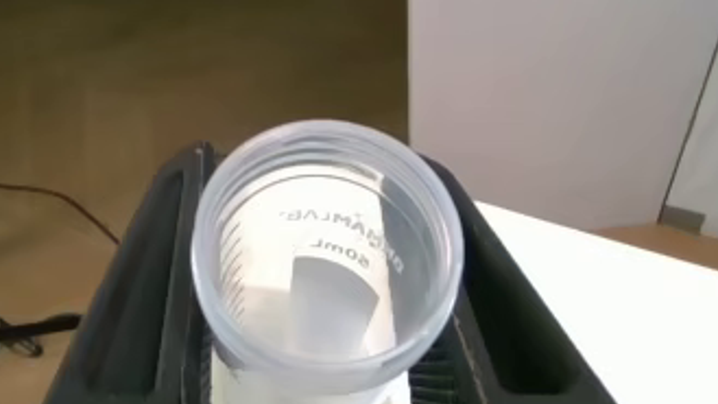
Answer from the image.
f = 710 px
Operator: How far into the scene is pixel column 644, row 125, counting from the camera? Use centimetres.
Robot: Maybe 106 cm.
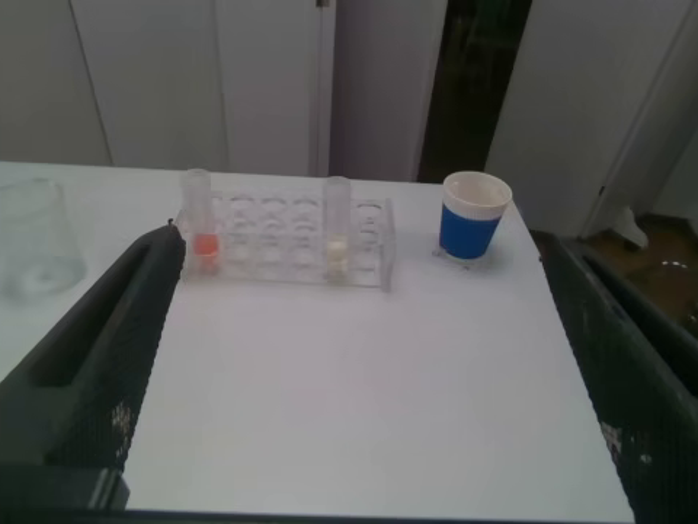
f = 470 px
Operator: How far into the scene is the cream-white-bottomed tube at pixel column 338, row 226, counting from the camera? Use centimetres.
Robot: Maybe 51 cm.
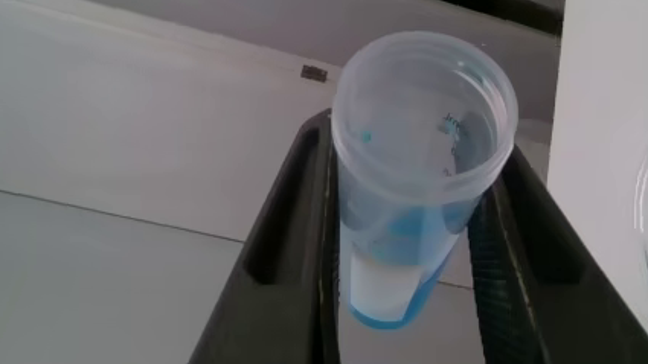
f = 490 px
Operator: How far into the scene is pixel column 185, row 163, counting from the camera? Use centimetres.
Robot: Maybe 93 cm.
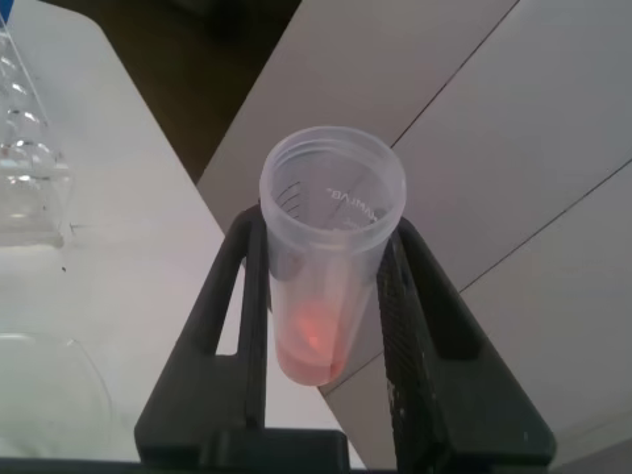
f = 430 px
Operator: How far into the scene is pixel column 414, row 62, counting from the camera? Use centimetres.
Robot: Maybe 102 cm.
